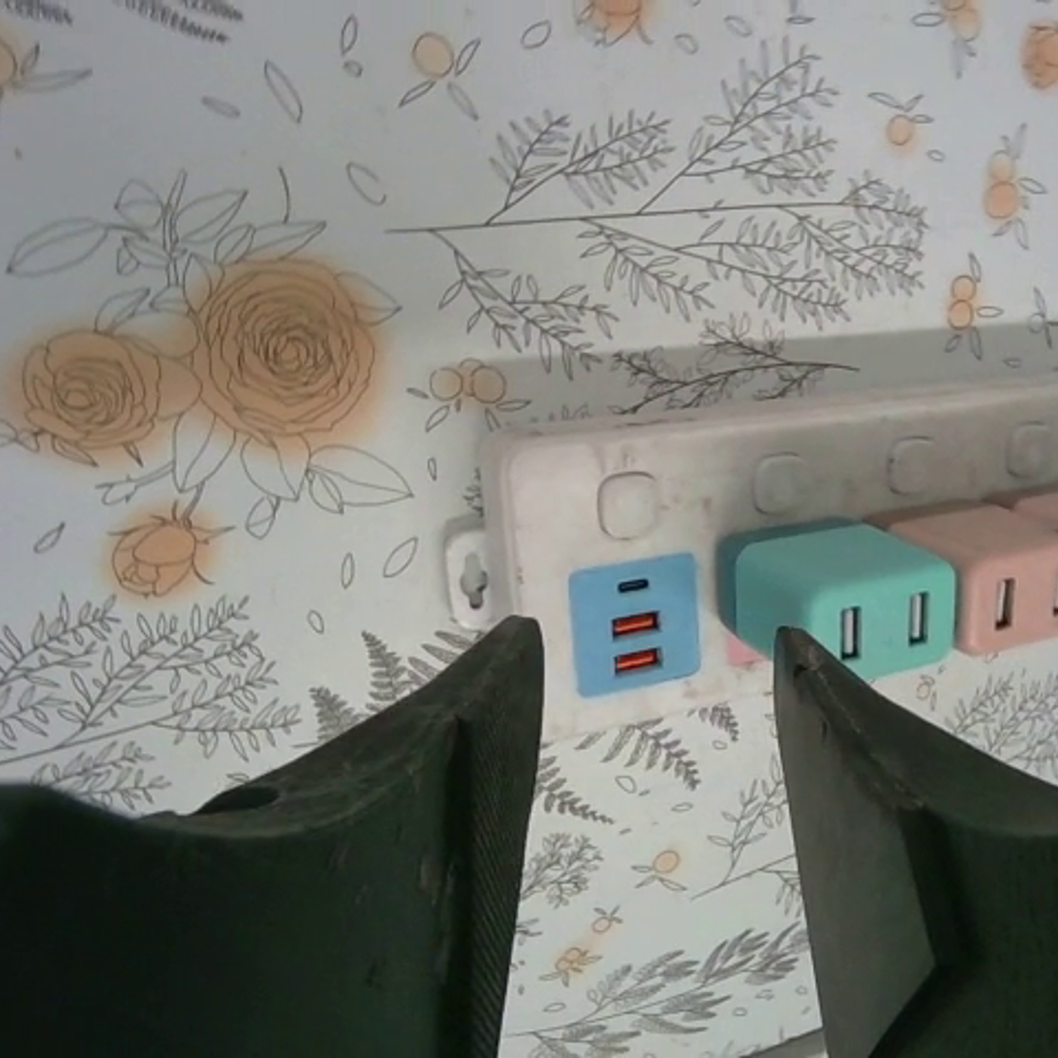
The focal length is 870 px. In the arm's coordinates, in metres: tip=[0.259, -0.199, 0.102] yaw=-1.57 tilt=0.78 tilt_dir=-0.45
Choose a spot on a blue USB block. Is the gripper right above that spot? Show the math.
Blue USB block: at (631, 629)
Where the gripper would land: (553, 563)
Offset right in the image: about 0.021 m
Offset up in the image: about -0.020 m
Image right, in the arm's axes = (cos(yaw), sin(yaw)) = (cos(-1.57), sin(-1.57)) = (0.001, -1.000)
Image up, in the arm's axes = (-sin(yaw), cos(yaw)) = (1.000, 0.001)
Move = offset right * image right + offset up * image up = 0.021 * (0.001, -1.000) + (-0.020) * (1.000, 0.001) = (-0.020, -0.021) m
New position = tip + move = (0.259, -0.199) + (-0.020, -0.021) = (0.239, -0.220) m
Distance to move = sqrt((-0.020)^2 + (-0.021)^2) = 0.029 m
Lined up (within 0.02 m)? 0.029 >= 0.02, so no
